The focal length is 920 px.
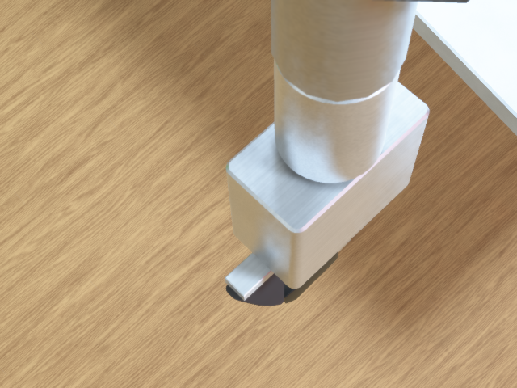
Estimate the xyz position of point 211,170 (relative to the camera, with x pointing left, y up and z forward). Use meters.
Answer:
(0.072, 0.035, 1.406)

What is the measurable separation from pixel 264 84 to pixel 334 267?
30.3cm

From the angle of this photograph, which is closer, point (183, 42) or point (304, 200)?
point (304, 200)

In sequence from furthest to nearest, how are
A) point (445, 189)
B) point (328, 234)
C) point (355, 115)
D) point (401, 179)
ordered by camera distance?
point (445, 189)
point (401, 179)
point (328, 234)
point (355, 115)

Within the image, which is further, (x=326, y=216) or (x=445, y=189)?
(x=445, y=189)

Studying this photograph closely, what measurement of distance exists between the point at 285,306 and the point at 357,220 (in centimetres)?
99.1

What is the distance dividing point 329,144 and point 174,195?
109.4cm

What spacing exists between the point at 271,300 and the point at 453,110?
3.404ft

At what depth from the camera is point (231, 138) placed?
141.5 cm

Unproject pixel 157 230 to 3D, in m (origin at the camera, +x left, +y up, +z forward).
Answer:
(0.151, -0.055, 1.388)

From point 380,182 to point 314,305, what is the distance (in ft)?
3.310

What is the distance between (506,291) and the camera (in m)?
1.371

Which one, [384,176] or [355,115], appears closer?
[355,115]

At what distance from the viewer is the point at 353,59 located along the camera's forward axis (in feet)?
0.876

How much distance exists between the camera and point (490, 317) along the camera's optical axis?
1364 millimetres

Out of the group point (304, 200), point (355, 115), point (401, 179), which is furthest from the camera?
point (401, 179)

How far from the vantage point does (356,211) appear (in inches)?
14.82

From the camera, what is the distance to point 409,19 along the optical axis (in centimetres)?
26.7

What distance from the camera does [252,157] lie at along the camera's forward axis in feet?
1.150

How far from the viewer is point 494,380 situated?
134.7cm

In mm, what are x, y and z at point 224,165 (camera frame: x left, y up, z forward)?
(52, 44, 1407)

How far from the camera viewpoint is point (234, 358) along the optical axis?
1353 millimetres

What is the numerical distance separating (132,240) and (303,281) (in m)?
1.017
